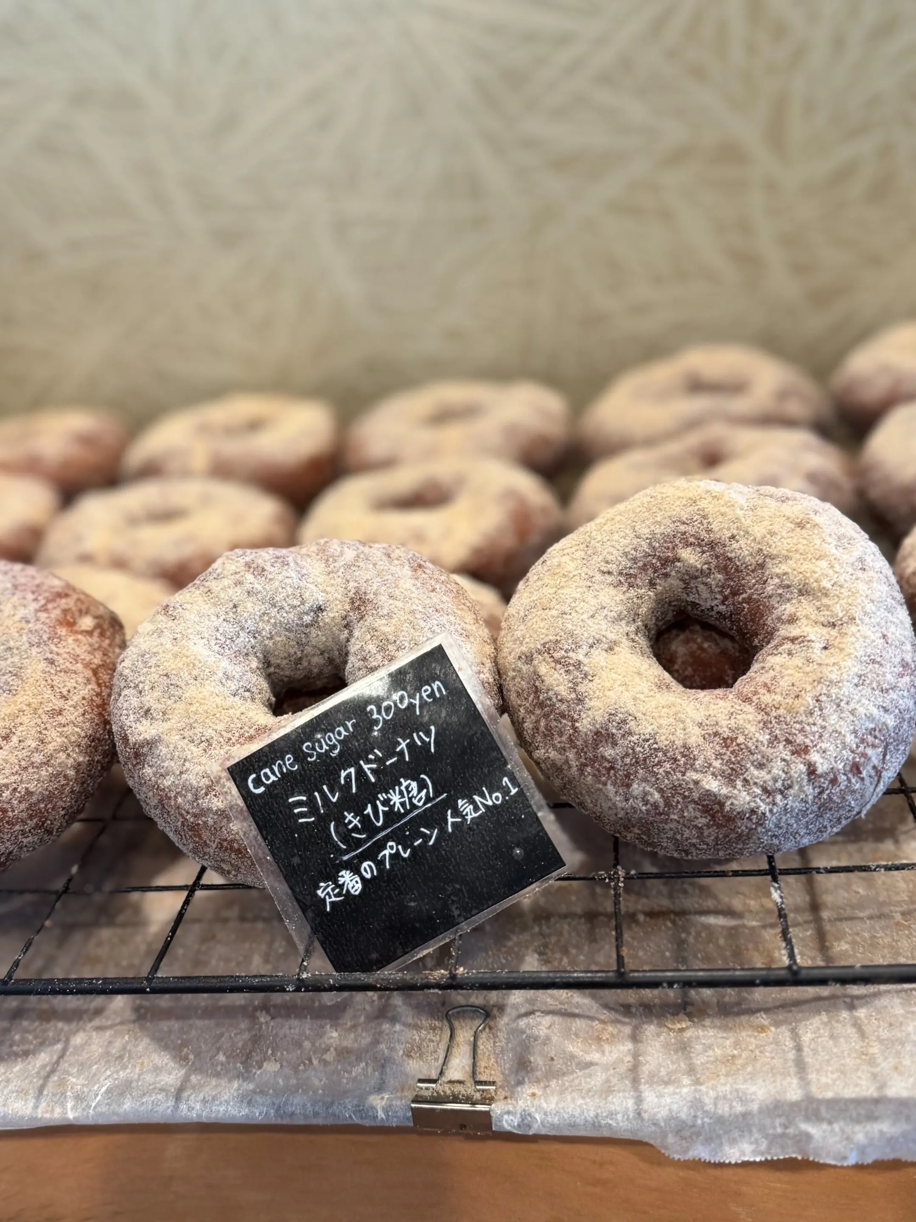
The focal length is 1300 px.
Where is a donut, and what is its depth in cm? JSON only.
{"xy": [258, 660], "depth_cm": 31.7}
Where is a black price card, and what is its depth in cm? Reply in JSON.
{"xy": [393, 813], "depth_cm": 27.7}
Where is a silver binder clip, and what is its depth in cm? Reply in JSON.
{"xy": [457, 1082], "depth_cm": 29.3}
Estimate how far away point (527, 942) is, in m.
0.325
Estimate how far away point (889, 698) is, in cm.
28.3
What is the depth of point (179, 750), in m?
0.295
